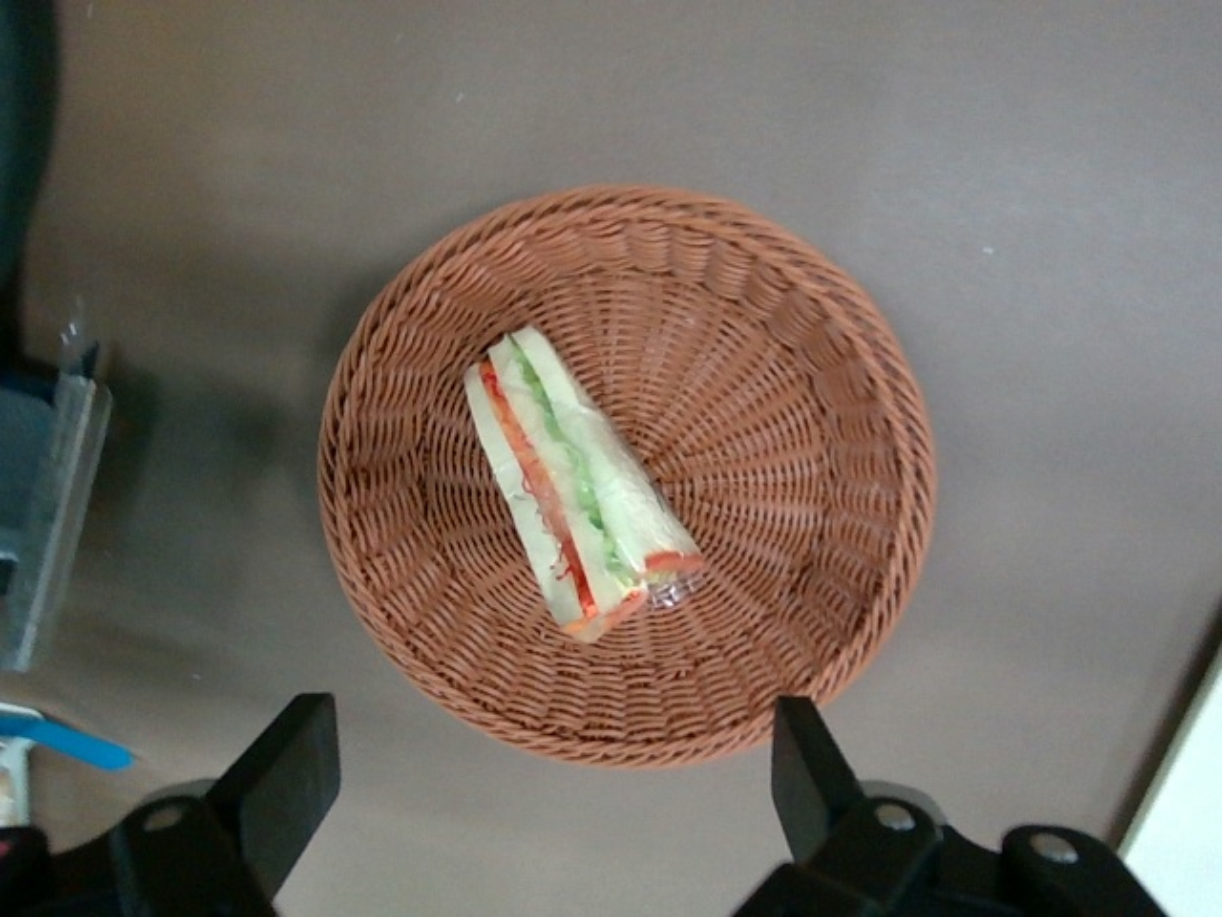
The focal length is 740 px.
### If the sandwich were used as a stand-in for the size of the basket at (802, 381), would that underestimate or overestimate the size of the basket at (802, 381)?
underestimate

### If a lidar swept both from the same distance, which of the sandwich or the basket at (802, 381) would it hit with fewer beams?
the sandwich

